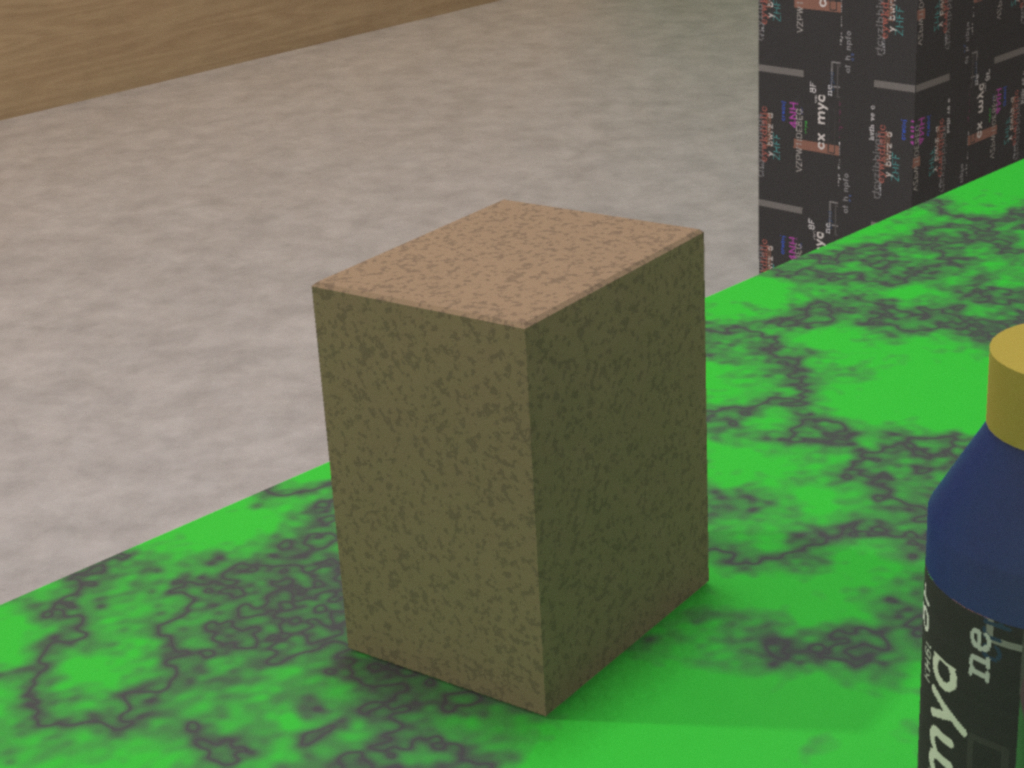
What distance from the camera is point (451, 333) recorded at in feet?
1.161

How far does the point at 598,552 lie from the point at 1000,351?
11.5 centimetres

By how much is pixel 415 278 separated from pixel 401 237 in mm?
2488

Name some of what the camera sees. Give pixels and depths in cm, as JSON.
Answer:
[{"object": "box", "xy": [517, 444], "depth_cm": 35.4}]

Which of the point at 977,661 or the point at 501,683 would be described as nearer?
the point at 977,661

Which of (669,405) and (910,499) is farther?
(910,499)

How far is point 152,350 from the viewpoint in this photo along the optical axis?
7.970 feet

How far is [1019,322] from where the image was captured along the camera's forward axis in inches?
22.61

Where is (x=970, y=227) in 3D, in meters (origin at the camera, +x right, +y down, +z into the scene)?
(0.172, -0.059, 0.668)

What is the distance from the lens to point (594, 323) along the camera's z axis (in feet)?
1.189

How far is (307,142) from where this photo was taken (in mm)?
3447

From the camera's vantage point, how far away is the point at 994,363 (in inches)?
11.41

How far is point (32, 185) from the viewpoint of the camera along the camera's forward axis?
10.700 feet

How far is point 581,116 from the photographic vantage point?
138.62 inches

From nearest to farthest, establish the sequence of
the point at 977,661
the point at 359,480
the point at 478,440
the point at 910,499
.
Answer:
the point at 977,661, the point at 478,440, the point at 359,480, the point at 910,499

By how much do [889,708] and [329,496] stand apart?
173 millimetres

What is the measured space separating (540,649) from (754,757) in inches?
1.91

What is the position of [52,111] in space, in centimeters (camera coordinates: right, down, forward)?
(-98.2, -58.2, 381.5)
